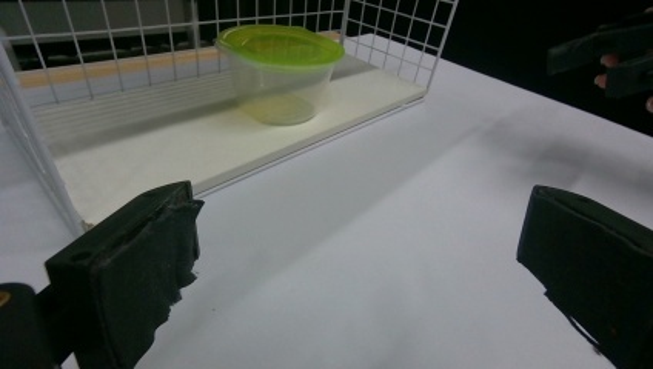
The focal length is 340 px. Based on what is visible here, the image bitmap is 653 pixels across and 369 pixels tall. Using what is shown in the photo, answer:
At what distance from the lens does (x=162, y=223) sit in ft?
0.231

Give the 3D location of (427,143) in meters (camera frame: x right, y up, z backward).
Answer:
(0.103, 0.042, -0.343)

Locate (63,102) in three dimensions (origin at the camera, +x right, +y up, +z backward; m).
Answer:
(-0.219, 0.069, -0.277)

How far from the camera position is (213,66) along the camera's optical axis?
380 millimetres

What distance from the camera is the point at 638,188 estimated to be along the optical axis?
0.334 metres

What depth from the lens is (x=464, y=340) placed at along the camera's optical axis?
179 millimetres

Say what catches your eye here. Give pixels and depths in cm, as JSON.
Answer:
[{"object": "tub", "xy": [279, 69], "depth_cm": 25.1}]

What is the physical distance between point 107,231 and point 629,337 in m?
0.101

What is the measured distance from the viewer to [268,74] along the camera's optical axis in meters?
0.260

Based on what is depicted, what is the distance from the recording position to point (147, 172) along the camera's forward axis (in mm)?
225

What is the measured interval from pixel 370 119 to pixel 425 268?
0.624 ft

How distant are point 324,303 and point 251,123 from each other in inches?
6.96

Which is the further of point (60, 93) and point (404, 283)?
point (60, 93)

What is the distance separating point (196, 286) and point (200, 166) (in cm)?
9.2

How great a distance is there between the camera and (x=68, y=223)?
0.193 m

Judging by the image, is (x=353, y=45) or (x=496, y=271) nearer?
(x=496, y=271)

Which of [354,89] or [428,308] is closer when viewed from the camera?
[428,308]

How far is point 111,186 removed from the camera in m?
0.210
